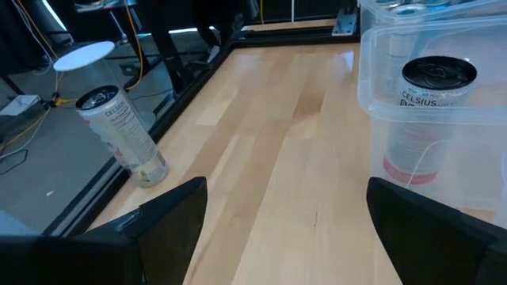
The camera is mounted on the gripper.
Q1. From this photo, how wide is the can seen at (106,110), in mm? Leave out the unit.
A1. 56

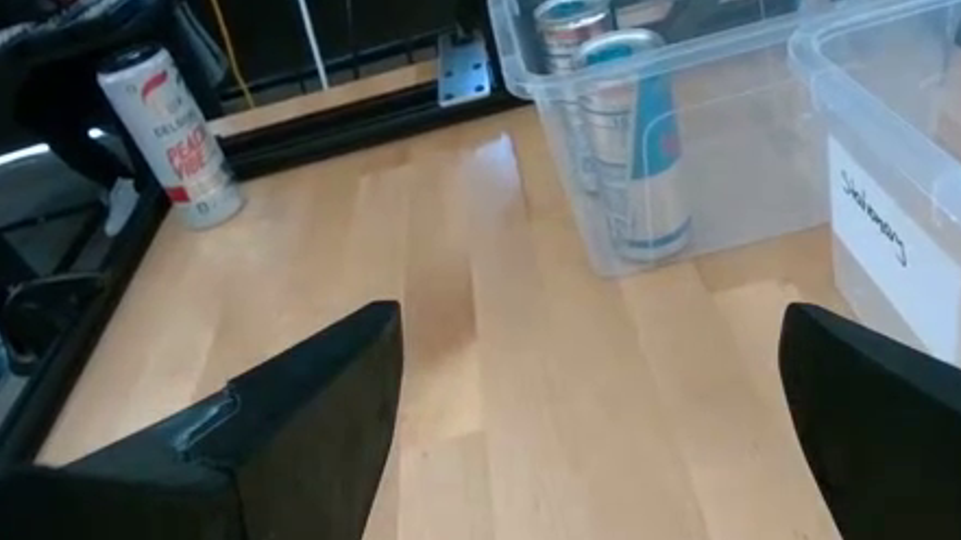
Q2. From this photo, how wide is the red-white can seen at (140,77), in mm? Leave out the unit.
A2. 56

